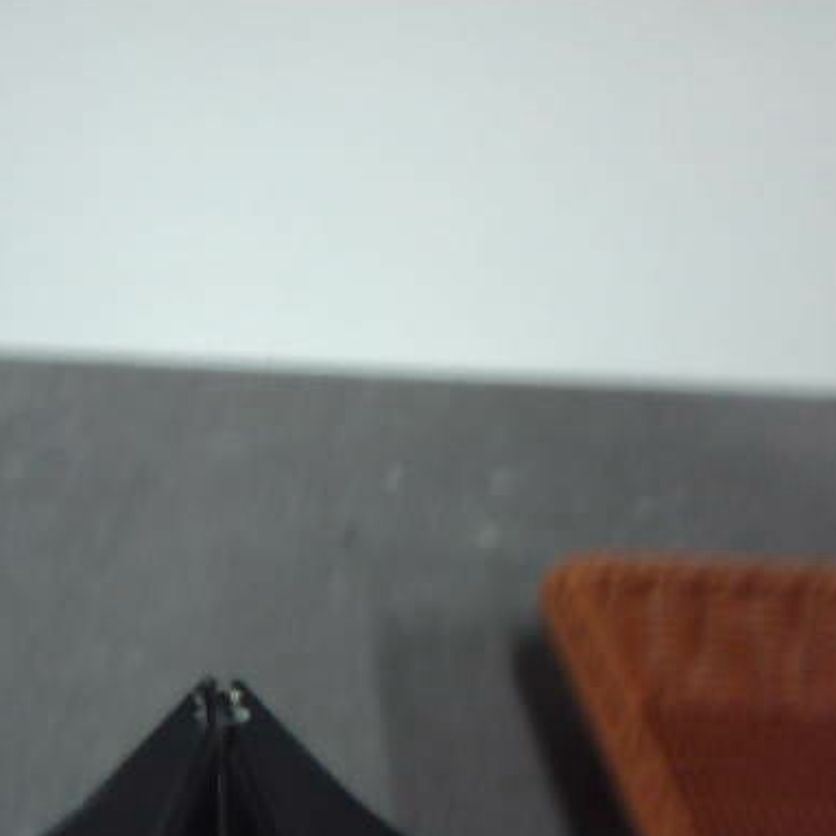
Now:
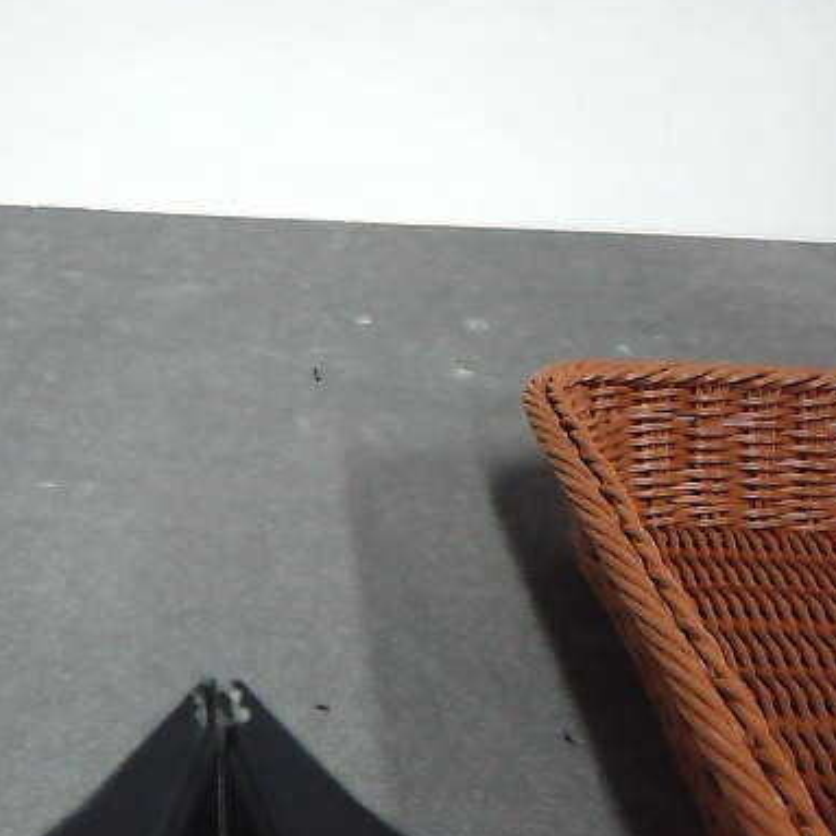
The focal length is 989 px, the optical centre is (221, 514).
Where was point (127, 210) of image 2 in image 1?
[174, 361]
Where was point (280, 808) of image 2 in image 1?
on the gripper
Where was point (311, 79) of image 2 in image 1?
[345, 248]
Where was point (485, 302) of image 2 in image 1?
[509, 460]
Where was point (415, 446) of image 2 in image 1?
[441, 615]
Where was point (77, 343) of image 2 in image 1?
[127, 503]
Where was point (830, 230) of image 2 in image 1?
out of view
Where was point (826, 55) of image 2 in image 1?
[834, 225]
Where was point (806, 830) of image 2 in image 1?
out of view
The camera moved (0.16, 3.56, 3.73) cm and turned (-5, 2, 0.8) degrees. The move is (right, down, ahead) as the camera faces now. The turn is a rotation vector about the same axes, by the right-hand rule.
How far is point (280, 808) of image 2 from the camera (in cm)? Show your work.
Match in image 1: it moves with the camera, so can't triangulate
Estimated depth ≈ 9.5 cm
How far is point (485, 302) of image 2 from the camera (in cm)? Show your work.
Match in image 1: (509, 460)
Lens distortion: small
Without the rotation = (509, 460) rotated by (5, -2, -0.8) degrees = (473, 370)
Parallax in y = 370 - 302 = 68 px
Pixels from centre = 370 - 514 = -144 px
Depth = (focal length × move down - pixels from centre × move ahead) / parallax = (989 × 3.56 - (-144) × 3.73) / 68 = (3520.84 - (-537.12)) / 68 = 4057.96 / 68 = 59.7 cm
